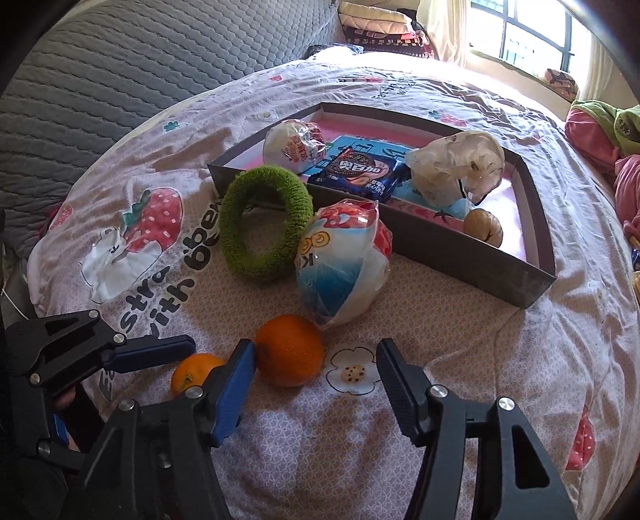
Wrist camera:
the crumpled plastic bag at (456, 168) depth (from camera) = 147 millimetres
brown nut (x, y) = (482, 225)
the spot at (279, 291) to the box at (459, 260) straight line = 119 millimetres
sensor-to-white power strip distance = white power strip not found
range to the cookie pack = 174 millimetres
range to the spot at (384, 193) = 168 millimetres
